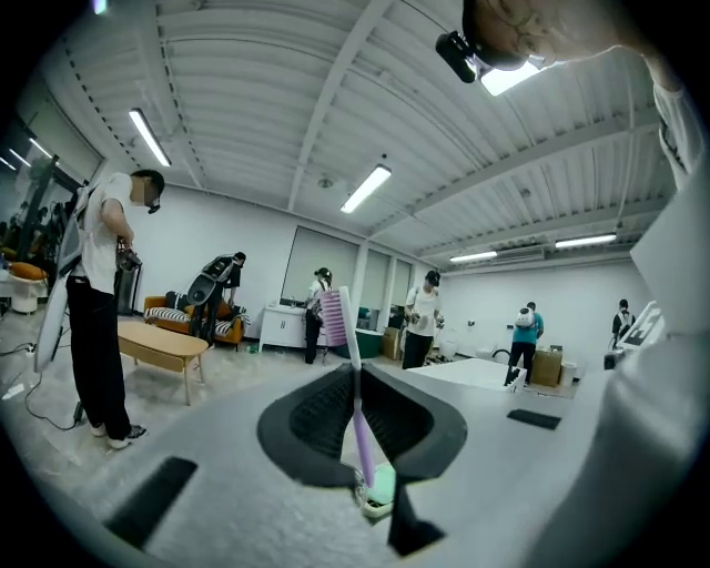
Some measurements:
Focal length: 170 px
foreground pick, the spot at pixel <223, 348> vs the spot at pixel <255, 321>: the spot at pixel <223, 348>
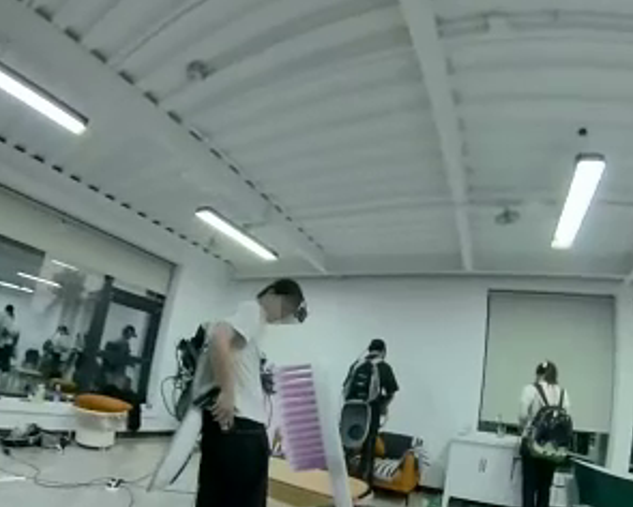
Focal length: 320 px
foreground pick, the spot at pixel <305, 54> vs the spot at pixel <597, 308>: the spot at pixel <305, 54>
